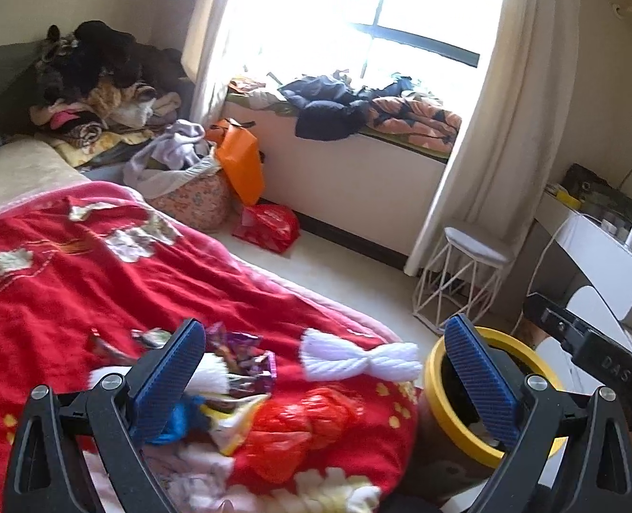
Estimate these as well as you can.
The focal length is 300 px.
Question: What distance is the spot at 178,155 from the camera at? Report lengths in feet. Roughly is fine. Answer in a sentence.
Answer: Looking through the camera, the spot at 178,155 is about 4 feet away.

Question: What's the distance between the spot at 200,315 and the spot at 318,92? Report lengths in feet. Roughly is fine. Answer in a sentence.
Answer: The actual distance between the spot at 200,315 and the spot at 318,92 is close to 5 feet.

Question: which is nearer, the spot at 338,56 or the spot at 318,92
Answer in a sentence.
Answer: Between the spot at 338,56 and the spot at 318,92, the lens is nearest to the spot at 318,92.

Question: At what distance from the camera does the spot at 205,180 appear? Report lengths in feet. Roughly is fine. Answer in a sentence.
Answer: The spot at 205,180 has a depth from the camera of 4 feet.

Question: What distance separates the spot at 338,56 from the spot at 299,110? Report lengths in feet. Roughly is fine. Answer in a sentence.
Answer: The spot at 338,56 and the spot at 299,110 sit about 3 feet from each other.

